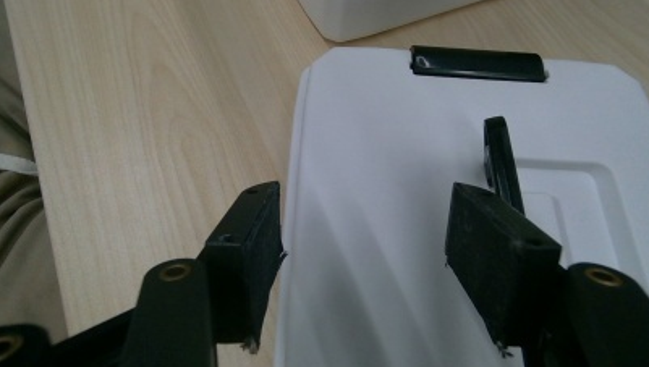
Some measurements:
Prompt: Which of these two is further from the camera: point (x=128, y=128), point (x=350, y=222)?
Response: point (x=128, y=128)

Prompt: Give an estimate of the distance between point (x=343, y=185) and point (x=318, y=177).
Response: 0.012 m

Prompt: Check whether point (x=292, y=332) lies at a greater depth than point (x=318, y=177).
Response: no

